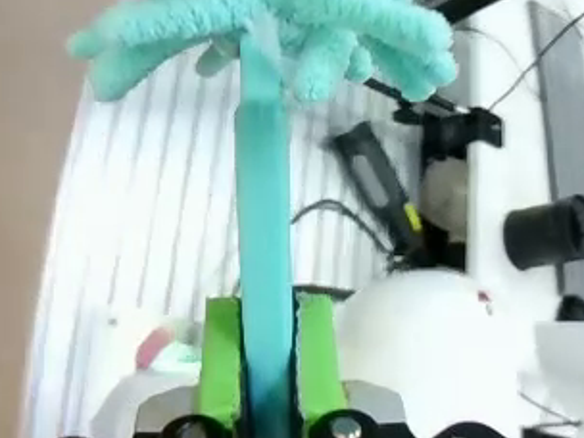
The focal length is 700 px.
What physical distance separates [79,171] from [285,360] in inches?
22.37

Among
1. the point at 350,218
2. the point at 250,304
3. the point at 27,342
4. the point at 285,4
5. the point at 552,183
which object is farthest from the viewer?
the point at 552,183

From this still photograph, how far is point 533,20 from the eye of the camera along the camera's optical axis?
992 millimetres

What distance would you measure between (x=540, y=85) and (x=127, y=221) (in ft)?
2.111

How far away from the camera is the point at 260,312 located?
129mm

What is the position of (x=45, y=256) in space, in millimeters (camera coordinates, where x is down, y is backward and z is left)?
(28, -474, 175)

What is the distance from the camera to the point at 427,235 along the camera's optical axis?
0.882 metres

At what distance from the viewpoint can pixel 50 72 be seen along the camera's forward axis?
1.631ft

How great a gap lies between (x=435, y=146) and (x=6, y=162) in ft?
1.938

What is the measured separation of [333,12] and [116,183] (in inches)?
23.41

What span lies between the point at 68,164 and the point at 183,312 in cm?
24.5

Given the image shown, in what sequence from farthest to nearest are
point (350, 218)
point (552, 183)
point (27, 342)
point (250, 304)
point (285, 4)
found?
point (552, 183), point (350, 218), point (27, 342), point (250, 304), point (285, 4)

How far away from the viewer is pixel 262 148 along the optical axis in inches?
4.82

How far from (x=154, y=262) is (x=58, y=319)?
114 millimetres

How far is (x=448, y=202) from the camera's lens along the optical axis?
883 mm

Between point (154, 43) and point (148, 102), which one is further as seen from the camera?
point (148, 102)

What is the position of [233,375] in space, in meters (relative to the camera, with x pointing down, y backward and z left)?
(0.028, -0.124, 0.010)

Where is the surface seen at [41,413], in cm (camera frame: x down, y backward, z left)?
(18.2, -59.6, 22.8)

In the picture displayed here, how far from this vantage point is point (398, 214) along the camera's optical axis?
0.861m

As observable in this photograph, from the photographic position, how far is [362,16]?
110mm

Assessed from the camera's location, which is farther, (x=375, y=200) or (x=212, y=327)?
(x=375, y=200)

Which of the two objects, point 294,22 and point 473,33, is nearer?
point 294,22

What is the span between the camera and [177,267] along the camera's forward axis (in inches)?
27.50
